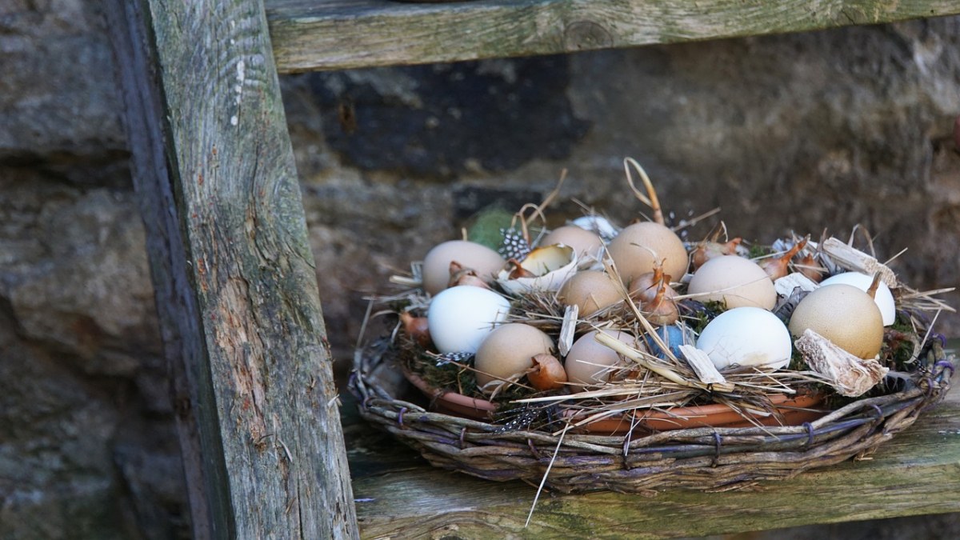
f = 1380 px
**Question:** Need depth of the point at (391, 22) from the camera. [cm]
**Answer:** Roughly 90.3 centimeters

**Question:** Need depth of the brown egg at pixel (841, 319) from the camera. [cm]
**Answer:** Roughly 83.0 centimeters

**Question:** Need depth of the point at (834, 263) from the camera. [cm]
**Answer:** Roughly 94.4 centimeters

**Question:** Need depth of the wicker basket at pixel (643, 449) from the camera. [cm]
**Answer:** Roughly 78.7 centimeters

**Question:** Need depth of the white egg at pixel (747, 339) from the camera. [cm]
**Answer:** Roughly 81.6 centimeters

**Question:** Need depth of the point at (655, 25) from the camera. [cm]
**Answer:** Roughly 91.6 centimeters

